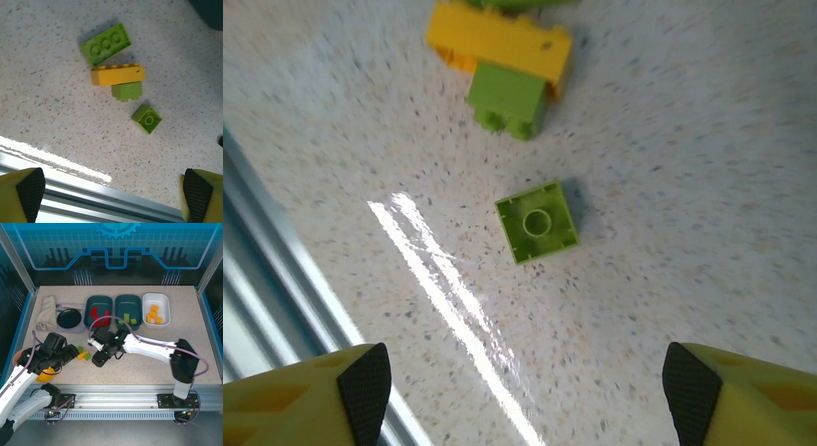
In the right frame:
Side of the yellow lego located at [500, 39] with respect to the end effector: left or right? My answer: left.
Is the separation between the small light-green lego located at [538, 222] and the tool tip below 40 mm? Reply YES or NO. NO
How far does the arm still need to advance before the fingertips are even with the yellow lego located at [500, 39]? Roughly 10.7 cm ahead of the tips.
